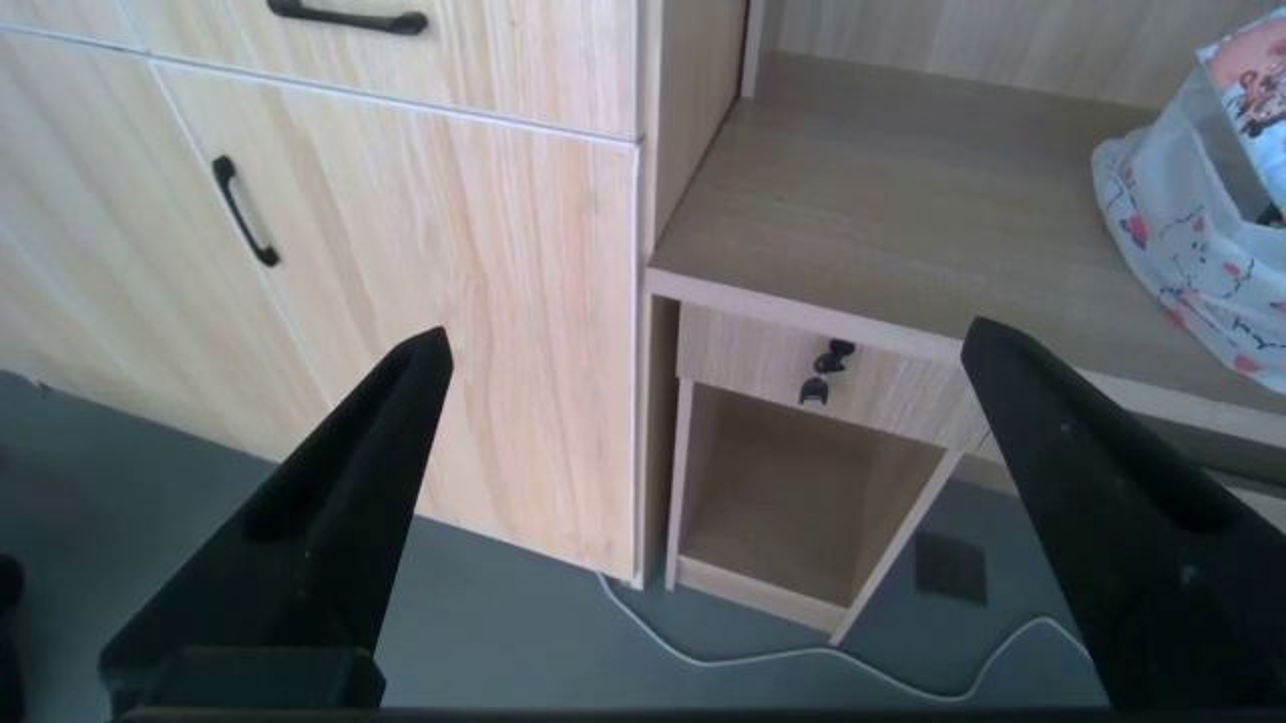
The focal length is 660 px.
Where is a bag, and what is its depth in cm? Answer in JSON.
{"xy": [1180, 193], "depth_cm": 50.5}
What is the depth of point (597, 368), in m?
0.678
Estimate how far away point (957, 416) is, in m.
0.582
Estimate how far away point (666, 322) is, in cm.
64.6
